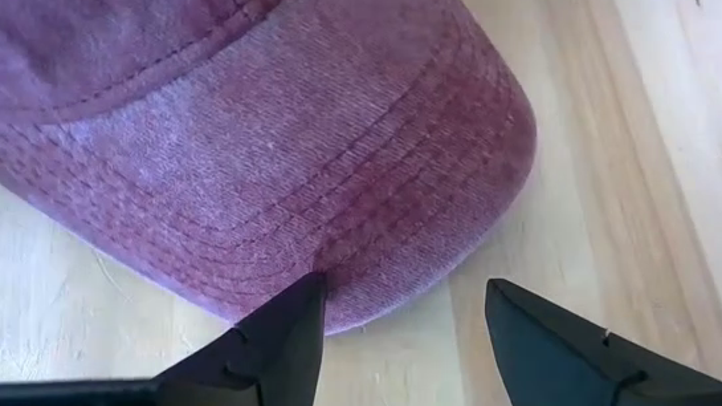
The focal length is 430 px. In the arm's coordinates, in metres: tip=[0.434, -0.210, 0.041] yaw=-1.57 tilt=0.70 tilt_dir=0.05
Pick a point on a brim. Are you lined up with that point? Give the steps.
Brim: at (380, 230)
Going straight down, the gripper lands at: (409, 300)
Gap right in the picture ≈ -0.007 m
Gap up in the picture ≈ 0.018 m
Picture right, in the arm's axes = (cos(yaw), sin(yaw)) = (cos(-1.57), sin(-1.57)) = (0.001, -1.000)
Picture up, in the arm's axes = (-sin(yaw), cos(yaw)) = (1.000, 0.001)
Move = gap right × picture right + gap up × picture up = -0.007 × (0.001, -1.000) + 0.018 × (1.000, 0.001) = (0.018, 0.007) m
Goal = tip + move = (0.434, -0.210) + (0.018, 0.007) = (0.452, -0.203) m
Length of the move = √(0.018² + 0.007²) = 0.019 m
Lined up (within 0.02 m)? 0.019 < 0.02, so yes
